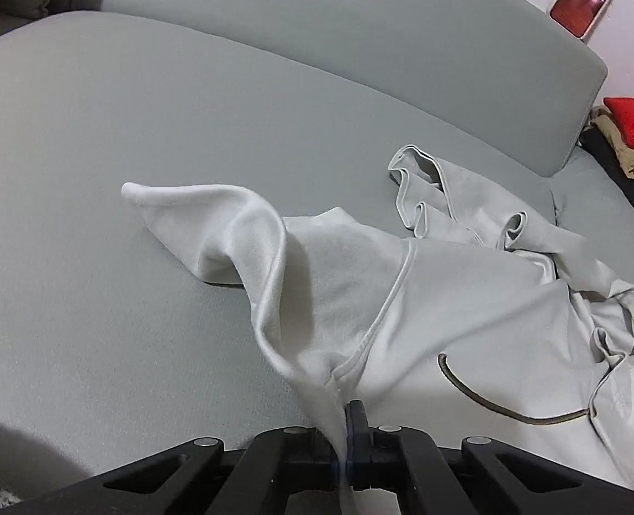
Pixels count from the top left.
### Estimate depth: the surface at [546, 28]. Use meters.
0.478m

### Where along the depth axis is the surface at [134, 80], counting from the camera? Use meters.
0.344m

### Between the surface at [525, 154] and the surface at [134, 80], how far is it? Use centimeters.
52.2cm

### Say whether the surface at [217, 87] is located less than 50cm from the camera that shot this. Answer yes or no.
yes

